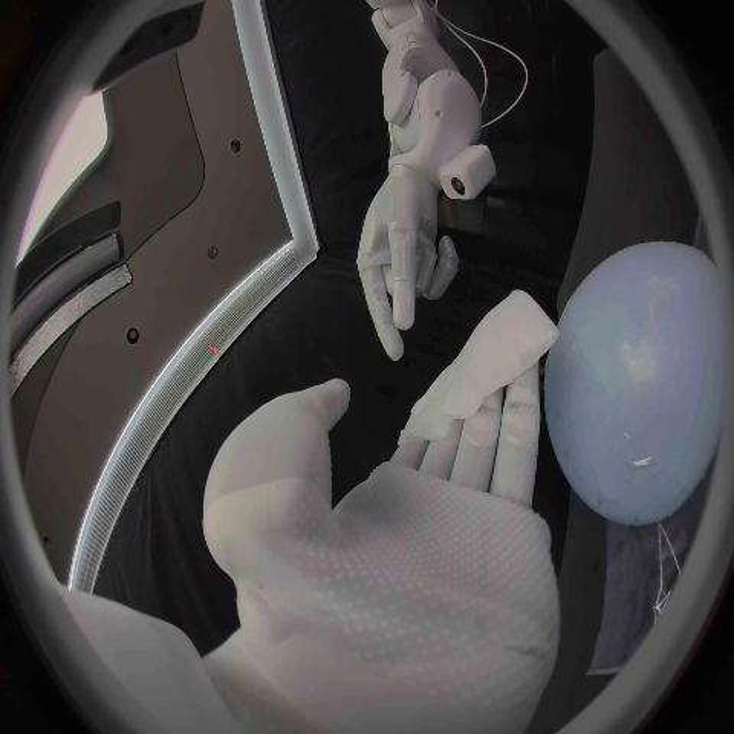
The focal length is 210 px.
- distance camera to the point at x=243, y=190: 0.976 metres
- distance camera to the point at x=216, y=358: 1.126 metres
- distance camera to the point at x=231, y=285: 1.117 metres
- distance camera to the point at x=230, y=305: 1.126 metres
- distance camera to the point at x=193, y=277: 0.906 metres
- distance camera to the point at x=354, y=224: 1.279 metres
